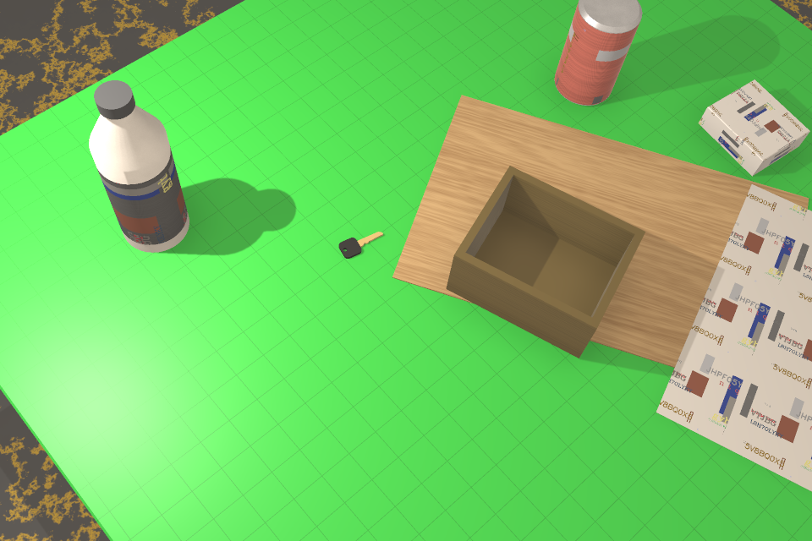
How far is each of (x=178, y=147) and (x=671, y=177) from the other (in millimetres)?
524

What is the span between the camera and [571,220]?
882 millimetres

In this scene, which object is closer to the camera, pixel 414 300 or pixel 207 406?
pixel 207 406

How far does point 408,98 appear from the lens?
0.99 meters

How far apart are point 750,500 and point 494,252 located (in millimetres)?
328

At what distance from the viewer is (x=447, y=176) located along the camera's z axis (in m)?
0.95

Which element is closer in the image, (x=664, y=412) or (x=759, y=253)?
(x=664, y=412)

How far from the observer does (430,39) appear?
104.0 cm

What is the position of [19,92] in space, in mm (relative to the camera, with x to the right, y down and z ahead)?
(-891, -410, 2073)

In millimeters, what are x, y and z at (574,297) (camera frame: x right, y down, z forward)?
(166, 27, 884)

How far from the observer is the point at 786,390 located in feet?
2.81

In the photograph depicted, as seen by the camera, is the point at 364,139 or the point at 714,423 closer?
the point at 714,423

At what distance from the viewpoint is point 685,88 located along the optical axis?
103.1 centimetres

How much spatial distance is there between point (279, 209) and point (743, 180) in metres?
0.50

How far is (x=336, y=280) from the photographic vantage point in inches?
34.66

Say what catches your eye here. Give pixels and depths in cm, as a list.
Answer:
- bin (545,259): 90.3 cm
- box (753,127): 97.2 cm

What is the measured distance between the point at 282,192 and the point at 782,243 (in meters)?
0.52

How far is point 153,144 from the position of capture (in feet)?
2.50
